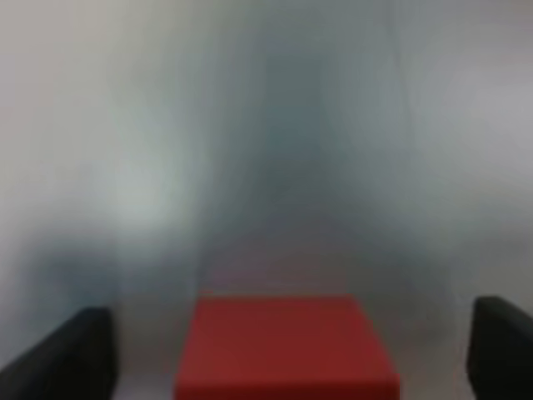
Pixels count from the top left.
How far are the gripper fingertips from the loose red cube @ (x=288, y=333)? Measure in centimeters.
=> 1.8
